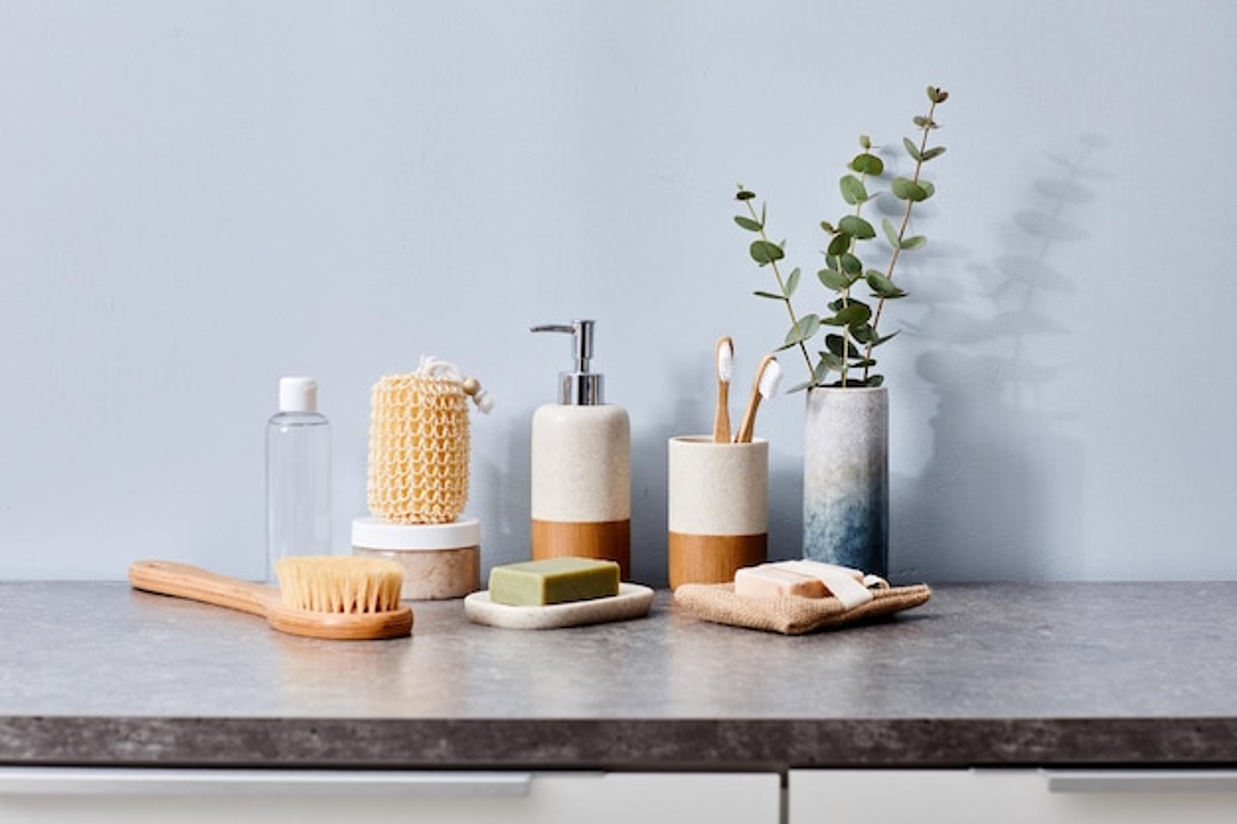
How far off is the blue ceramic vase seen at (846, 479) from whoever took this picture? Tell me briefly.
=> The camera is separated from the blue ceramic vase seen at (846, 479) by 1675 millimetres.
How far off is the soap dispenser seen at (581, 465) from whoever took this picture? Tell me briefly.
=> The camera is separated from the soap dispenser seen at (581, 465) by 1687 millimetres.
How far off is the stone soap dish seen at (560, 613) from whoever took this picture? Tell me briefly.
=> The camera is separated from the stone soap dish seen at (560, 613) by 1562 millimetres.
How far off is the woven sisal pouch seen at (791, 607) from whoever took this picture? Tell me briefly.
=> The camera is separated from the woven sisal pouch seen at (791, 607) by 1543 millimetres.
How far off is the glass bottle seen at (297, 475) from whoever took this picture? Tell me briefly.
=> The camera is separated from the glass bottle seen at (297, 475) by 1736 millimetres.
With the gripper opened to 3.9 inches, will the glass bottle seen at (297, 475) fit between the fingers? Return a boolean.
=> True
